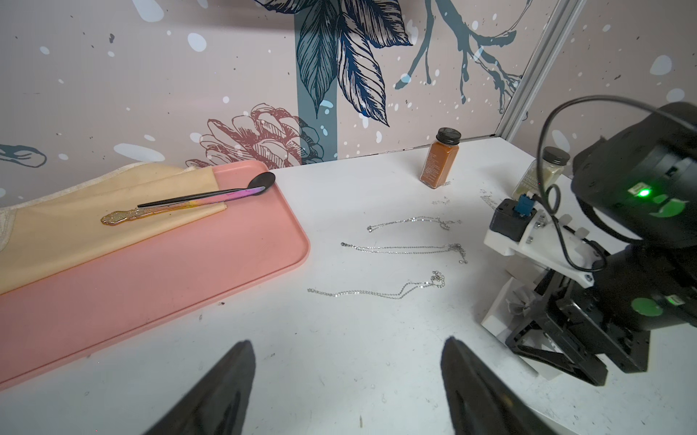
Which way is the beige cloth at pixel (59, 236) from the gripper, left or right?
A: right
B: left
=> B
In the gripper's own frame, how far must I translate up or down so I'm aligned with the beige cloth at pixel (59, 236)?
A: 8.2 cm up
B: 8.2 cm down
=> B
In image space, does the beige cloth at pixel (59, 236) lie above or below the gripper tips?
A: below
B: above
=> B
